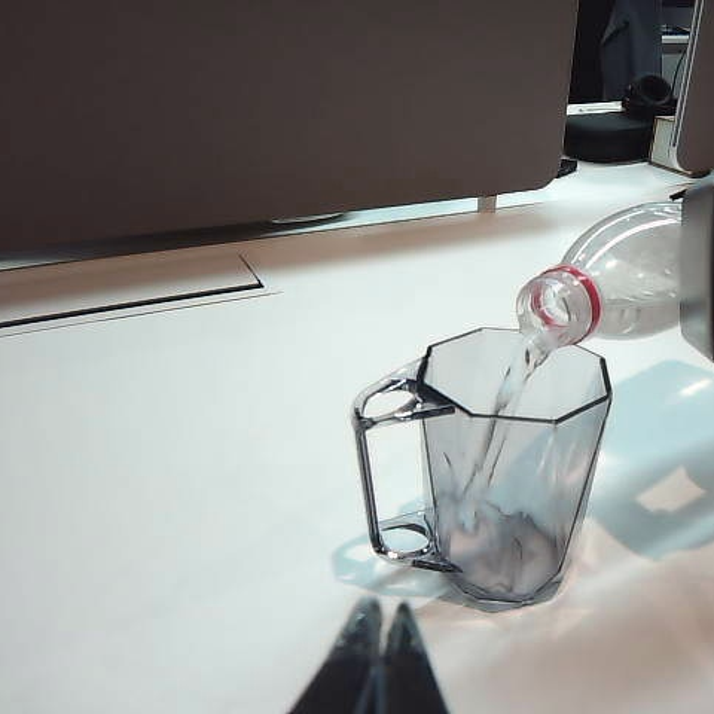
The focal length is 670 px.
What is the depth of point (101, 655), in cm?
27.6
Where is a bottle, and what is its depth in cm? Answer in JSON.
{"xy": [612, 289], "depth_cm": 28.7}
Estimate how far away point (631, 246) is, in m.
0.292
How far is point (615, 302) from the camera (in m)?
0.288
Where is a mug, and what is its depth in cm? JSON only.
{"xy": [513, 430], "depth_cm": 25.4}
